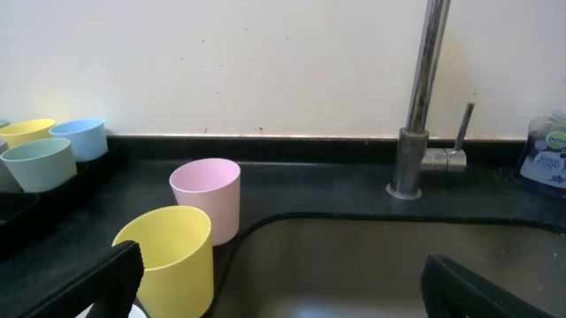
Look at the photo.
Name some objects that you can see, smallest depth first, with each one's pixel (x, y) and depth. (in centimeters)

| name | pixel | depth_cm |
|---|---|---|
| yellow cup | [175, 243] | 27.3 |
| sink | [298, 268] | 31.3 |
| black tray | [25, 217] | 33.8 |
| pink cup | [211, 185] | 35.7 |
| green cup | [44, 164] | 37.2 |
| metal faucet | [413, 155] | 37.8 |
| soap bottle | [541, 168] | 41.4 |
| yellow cup | [19, 133] | 44.7 |
| blue cup | [87, 139] | 45.8 |

